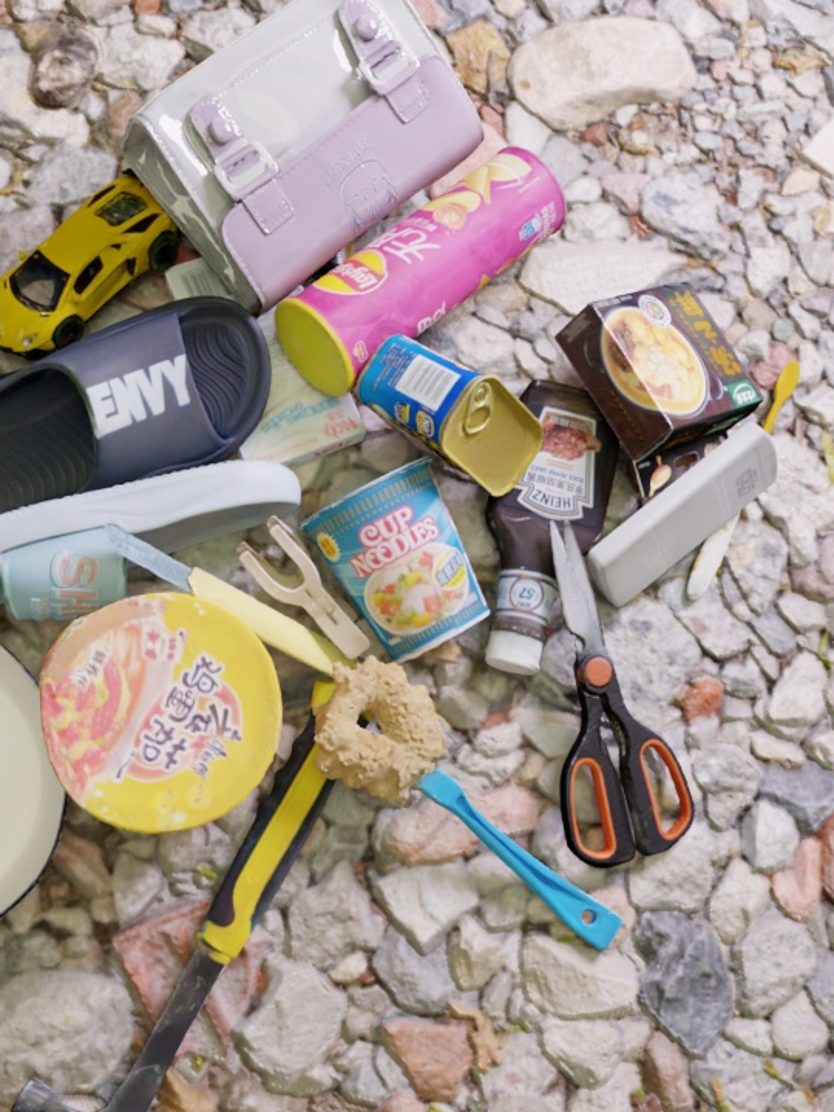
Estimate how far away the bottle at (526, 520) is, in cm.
94.9
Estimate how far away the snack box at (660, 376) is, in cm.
95.6
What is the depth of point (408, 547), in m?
0.86
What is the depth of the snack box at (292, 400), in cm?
95.9
